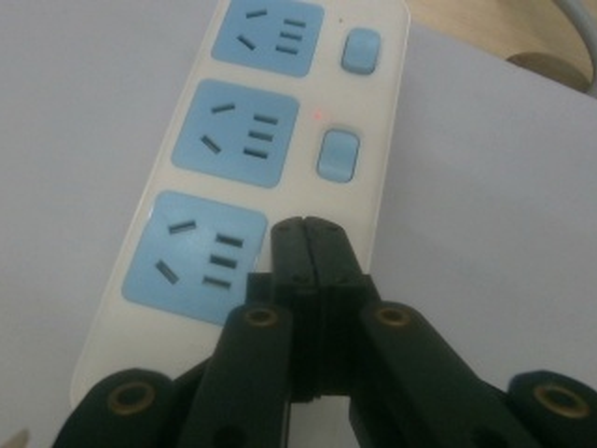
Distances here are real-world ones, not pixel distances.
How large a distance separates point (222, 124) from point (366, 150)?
0.047m

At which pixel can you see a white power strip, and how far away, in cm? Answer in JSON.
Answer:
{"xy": [247, 159], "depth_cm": 12.5}

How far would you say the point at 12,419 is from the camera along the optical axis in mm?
120

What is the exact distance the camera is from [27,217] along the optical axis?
143 mm

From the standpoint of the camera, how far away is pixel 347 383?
0.081m

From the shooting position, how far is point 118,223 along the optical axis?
0.145 m

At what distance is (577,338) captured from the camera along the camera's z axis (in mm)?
146

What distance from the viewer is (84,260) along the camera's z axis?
14.0 centimetres

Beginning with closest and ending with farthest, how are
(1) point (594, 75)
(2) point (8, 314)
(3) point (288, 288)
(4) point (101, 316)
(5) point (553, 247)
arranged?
(3) point (288, 288) → (4) point (101, 316) → (2) point (8, 314) → (5) point (553, 247) → (1) point (594, 75)

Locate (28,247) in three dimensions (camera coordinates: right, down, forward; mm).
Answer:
(-98, 8, 139)

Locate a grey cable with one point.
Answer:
(596, 45)

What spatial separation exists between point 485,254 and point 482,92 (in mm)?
74

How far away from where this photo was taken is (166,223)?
11.6 centimetres

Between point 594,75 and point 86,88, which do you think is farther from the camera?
point 594,75

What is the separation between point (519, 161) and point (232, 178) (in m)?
0.119

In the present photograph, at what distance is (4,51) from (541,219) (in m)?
0.233

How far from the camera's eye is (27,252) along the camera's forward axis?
13.8 centimetres

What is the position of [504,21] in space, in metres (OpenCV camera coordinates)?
(0.111, -0.109, 0.226)

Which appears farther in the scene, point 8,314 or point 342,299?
point 8,314
